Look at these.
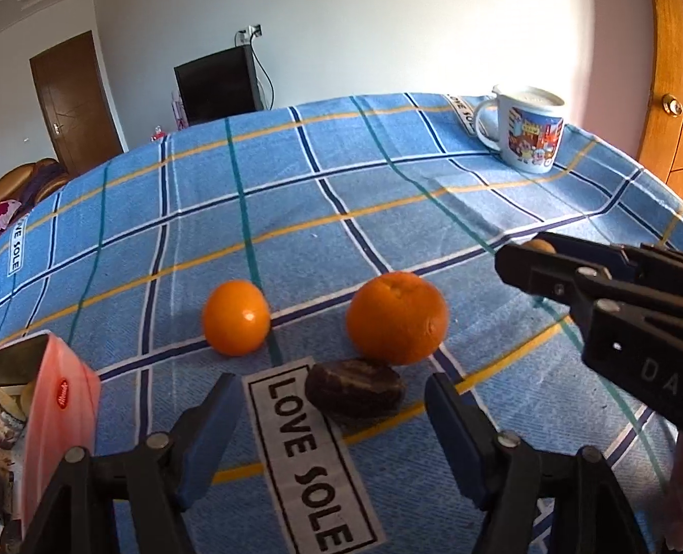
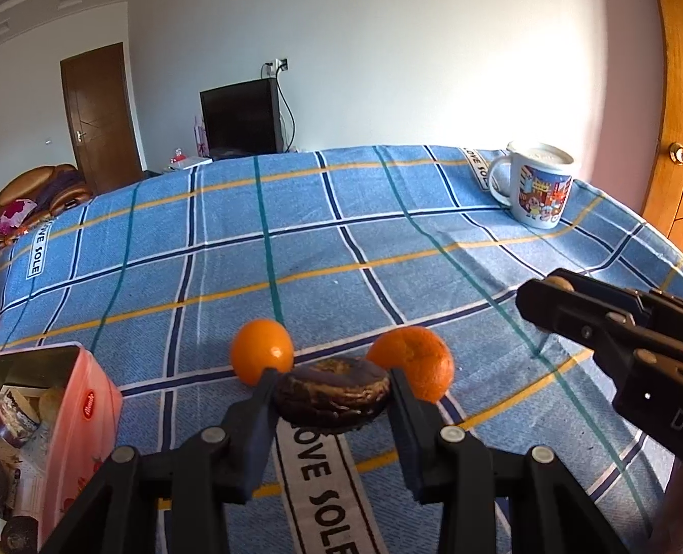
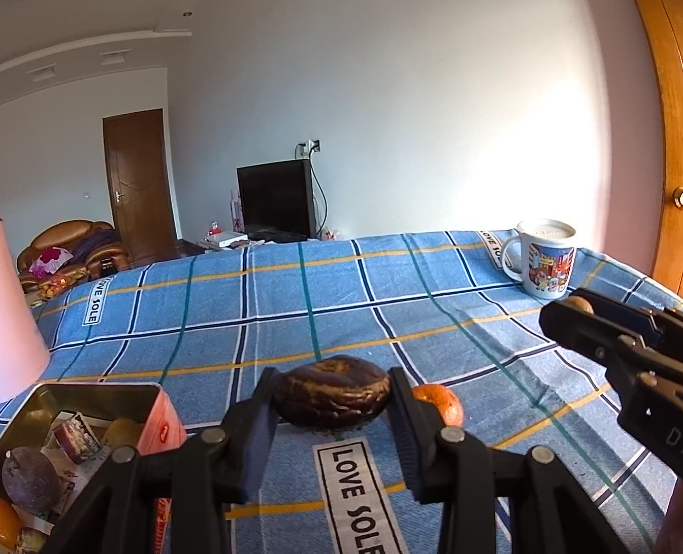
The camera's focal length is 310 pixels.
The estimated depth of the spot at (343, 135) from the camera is 152 cm.
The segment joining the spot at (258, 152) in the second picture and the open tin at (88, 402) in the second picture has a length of 166 cm.
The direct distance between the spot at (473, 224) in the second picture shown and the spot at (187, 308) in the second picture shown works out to 31 cm.
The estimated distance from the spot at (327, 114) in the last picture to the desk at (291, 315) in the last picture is 152 cm.
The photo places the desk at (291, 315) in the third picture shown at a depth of 36 cm.
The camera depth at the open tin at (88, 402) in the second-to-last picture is 11 cm.
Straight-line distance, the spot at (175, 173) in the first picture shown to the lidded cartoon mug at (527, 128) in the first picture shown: 39 cm.
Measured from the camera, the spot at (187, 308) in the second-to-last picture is 22 cm away.
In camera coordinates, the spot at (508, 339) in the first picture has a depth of 15 cm.
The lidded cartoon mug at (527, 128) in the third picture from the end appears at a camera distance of 28 cm.
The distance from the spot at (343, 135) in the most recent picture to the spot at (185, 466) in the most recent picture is 167 cm.
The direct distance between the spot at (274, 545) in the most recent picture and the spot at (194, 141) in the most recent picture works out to 360 cm.
